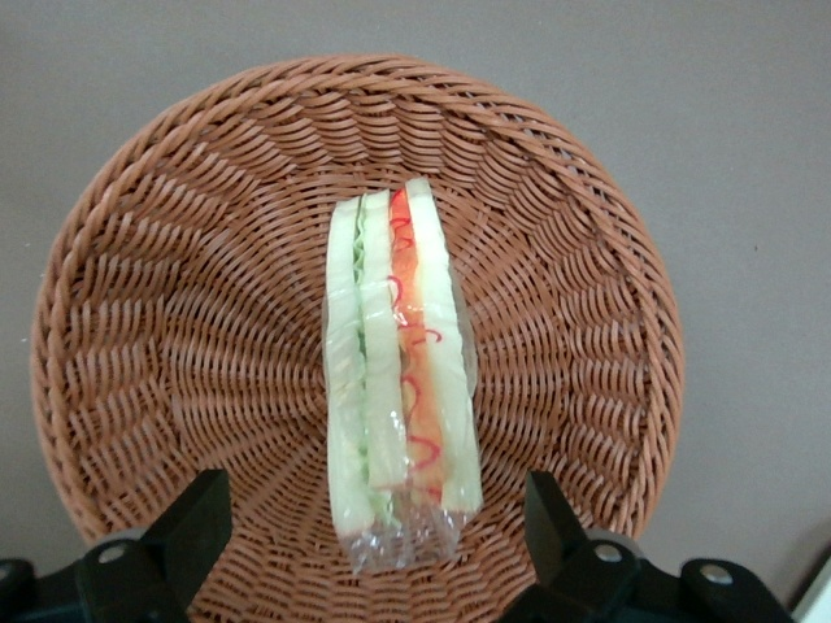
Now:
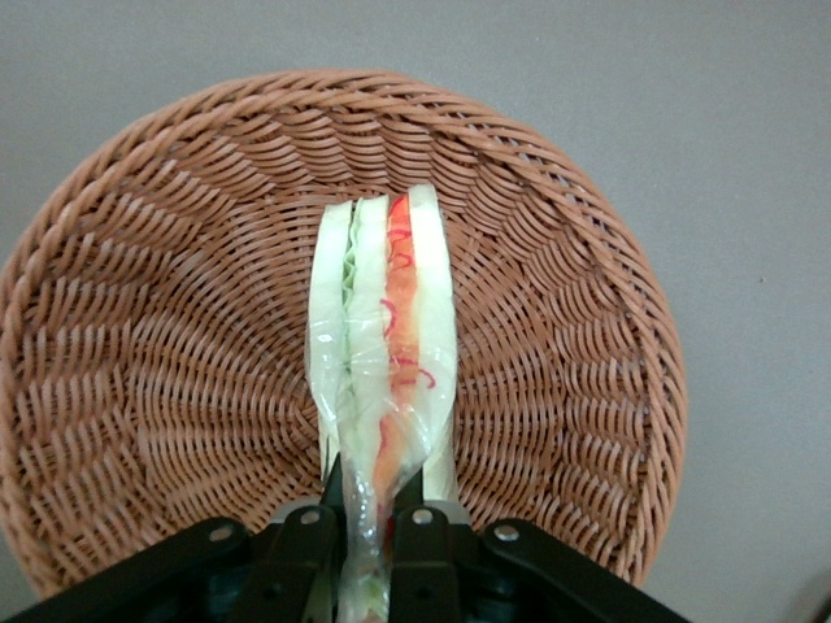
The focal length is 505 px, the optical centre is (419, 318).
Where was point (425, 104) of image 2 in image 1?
[436, 85]
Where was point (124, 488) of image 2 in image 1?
[160, 452]
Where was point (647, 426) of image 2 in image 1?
[647, 382]
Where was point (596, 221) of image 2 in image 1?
[597, 191]
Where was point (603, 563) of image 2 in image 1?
[607, 512]
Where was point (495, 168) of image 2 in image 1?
[502, 143]
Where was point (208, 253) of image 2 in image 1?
[234, 231]
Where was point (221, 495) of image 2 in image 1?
[250, 457]
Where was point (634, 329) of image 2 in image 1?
[633, 291]
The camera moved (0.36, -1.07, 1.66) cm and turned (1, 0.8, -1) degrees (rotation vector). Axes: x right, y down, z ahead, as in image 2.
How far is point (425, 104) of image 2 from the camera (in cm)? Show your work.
In image 1: (436, 85)
Lens distortion: small
Without the rotation = (436, 85) rotated by (-1, -0.8, 1) degrees = (433, 96)
Shift in x = 433 - 425 = 8 px, too small to triangulate
Depth ~ 19.2 cm
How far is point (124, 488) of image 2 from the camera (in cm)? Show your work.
In image 1: (160, 452)
Lens distortion: small
Without the rotation = (160, 452) rotated by (-1, -0.8, 1) degrees = (147, 458)
Shift in y = 458 - 488 = -30 px
Pixels from centre = 458 - 318 = 140 px
Depth = (focal length * move down - pixels from centre * move ahead) / shift = (505 * (-1.07) - 140 * 1.66) / (-30) = (-540.35 - 232.4) / (-30) = -772.75 / (-30) = 25.8 cm
